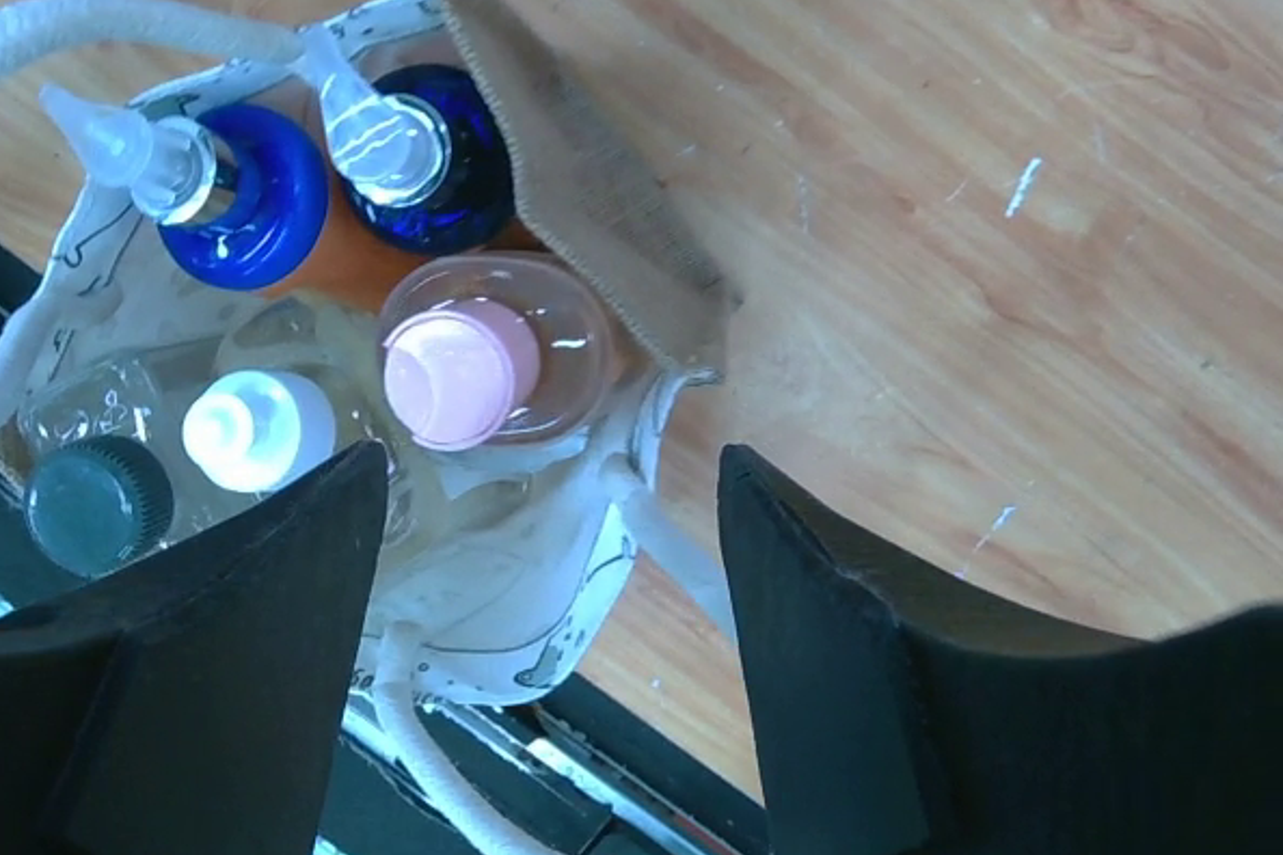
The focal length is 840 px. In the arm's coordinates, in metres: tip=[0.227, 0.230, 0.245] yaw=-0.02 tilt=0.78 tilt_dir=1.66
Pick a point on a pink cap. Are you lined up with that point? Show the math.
Pink cap: pixel (458, 368)
Going straight down, the gripper lands at: (588, 406)
Gap right in the image ≈ -0.022 m
Gap up in the image ≈ 0.014 m
Image right, in the arm's axes = (cos(yaw), sin(yaw)) = (cos(-0.02), sin(-0.02)) = (1.000, -0.020)
Image up, in the arm's axes = (-sin(yaw), cos(yaw)) = (0.020, 1.000)
Move = gap right × image right + gap up × image up = -0.022 × (1.000, -0.020) + 0.014 × (0.020, 1.000) = (-0.022, 0.014) m
Goal = tip + move = (0.227, 0.230) + (-0.022, 0.014) = (0.205, 0.244) m
Distance to move = √((-0.022)² + 0.014²) = 0.026 m
Lined up (within 0.02 m)? 0.026 ≥ 0.02, so no
